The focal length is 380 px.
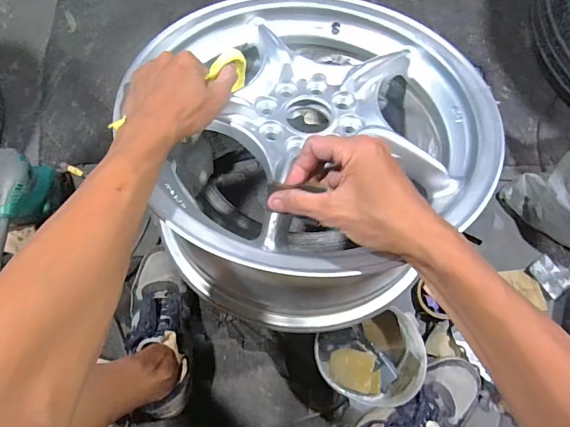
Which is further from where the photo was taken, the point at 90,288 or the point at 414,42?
the point at 414,42

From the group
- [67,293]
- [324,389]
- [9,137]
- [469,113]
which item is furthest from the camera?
[9,137]

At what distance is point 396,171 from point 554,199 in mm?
526

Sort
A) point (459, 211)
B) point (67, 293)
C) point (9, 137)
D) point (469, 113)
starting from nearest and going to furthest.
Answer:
point (67, 293)
point (459, 211)
point (469, 113)
point (9, 137)

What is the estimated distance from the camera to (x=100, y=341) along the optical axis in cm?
25.8

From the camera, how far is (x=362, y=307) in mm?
495

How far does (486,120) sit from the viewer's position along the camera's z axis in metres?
0.418

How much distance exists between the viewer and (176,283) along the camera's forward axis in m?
0.645

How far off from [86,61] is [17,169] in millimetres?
330

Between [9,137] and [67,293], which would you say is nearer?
[67,293]

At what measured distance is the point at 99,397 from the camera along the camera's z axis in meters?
0.433

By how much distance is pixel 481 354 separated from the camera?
0.939 feet

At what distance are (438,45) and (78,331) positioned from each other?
486 mm

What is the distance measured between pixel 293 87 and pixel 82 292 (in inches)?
13.05

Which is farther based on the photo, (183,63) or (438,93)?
(438,93)

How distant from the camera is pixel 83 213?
0.270 meters

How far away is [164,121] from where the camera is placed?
34.1 cm

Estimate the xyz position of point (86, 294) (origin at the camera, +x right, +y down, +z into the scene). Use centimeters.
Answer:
(-12.6, 5.1, 24.7)

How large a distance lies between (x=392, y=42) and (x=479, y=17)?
0.486 metres

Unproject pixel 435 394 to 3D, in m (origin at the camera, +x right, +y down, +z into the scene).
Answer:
(0.236, 0.285, 0.610)

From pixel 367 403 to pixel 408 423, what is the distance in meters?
0.067

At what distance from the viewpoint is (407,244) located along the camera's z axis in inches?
11.09

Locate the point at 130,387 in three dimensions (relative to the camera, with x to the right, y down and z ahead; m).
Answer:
(-0.190, 0.214, 0.480)
